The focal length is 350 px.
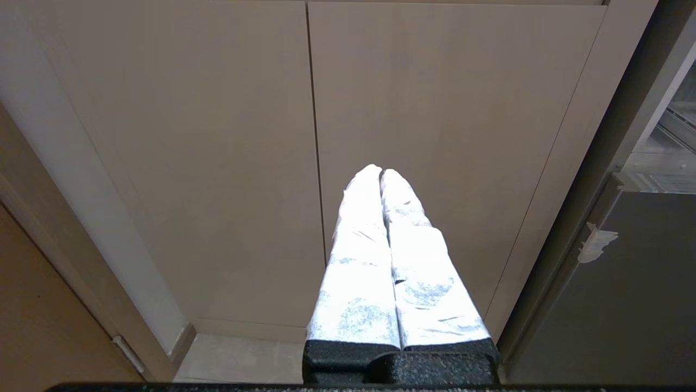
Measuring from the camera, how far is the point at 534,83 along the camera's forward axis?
21.16 inches

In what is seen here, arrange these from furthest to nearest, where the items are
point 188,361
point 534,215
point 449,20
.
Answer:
1. point 188,361
2. point 534,215
3. point 449,20

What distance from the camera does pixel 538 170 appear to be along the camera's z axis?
2.067 feet

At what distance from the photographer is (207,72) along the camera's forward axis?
1.935 ft

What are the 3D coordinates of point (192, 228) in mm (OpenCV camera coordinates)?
(-368, 65, 834)

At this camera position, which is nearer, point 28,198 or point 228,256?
point 28,198

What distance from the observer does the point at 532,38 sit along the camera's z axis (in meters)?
0.499

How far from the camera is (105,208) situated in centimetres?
76.9

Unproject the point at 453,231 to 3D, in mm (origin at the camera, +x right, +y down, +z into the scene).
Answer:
(219, 63, 745)

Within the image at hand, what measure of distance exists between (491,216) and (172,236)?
0.733 meters

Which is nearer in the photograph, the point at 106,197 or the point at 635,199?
the point at 635,199

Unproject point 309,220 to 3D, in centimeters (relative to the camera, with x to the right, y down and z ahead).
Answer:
(-8.5, 4.2, 77.4)

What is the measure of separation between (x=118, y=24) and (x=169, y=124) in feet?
0.574

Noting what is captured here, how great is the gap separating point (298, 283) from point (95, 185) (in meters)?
0.505

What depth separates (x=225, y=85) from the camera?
1.968 ft

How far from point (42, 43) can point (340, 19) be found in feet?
1.633

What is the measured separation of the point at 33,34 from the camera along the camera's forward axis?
1.905 ft

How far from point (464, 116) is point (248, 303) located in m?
0.767

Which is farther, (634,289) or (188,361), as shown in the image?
(188,361)

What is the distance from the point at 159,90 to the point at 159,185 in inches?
9.01

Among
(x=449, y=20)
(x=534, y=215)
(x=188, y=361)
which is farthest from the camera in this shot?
(x=188, y=361)

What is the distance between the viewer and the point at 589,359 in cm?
85.4

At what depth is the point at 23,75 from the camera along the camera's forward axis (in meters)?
0.575
